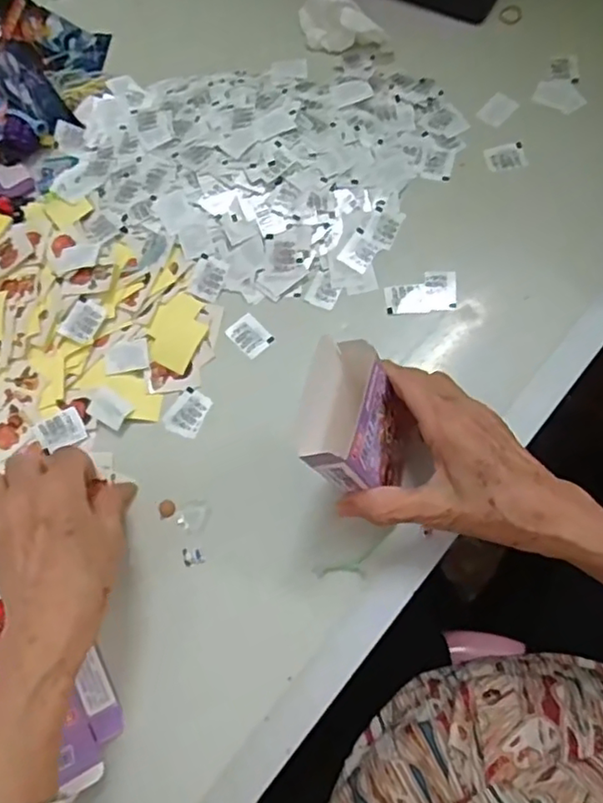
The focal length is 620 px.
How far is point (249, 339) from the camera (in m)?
0.45
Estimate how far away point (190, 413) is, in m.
0.43
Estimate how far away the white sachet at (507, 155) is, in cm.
49.6
